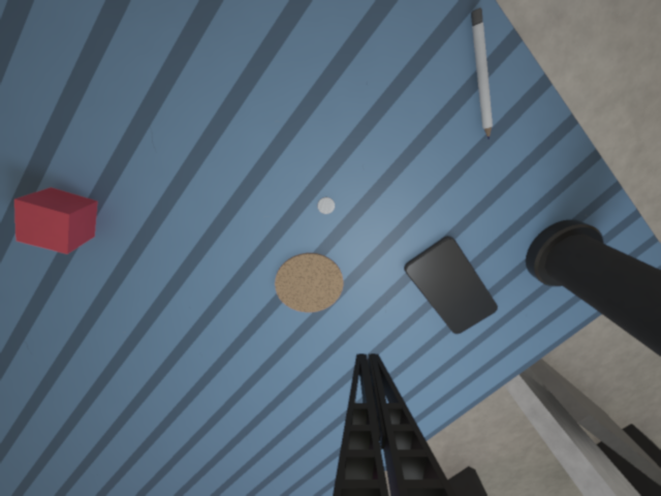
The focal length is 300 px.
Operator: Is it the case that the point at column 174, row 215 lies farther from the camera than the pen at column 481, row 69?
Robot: yes
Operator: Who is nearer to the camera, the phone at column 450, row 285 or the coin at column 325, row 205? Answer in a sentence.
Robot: Between the phone at column 450, row 285 and the coin at column 325, row 205, the one that comes first in depth is the coin.
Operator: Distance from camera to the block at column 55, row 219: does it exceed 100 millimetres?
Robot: yes
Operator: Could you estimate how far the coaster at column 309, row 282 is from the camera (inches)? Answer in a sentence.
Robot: The distance between the lens and the coaster at column 309, row 282 is 15.0 inches.
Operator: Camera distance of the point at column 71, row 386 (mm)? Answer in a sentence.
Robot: The z-distance from the camera to the point at column 71, row 386 is 426 millimetres.
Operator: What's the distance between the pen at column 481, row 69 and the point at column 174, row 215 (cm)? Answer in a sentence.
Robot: As the crow flies, the pen at column 481, row 69 to the point at column 174, row 215 is 35.1 centimetres.
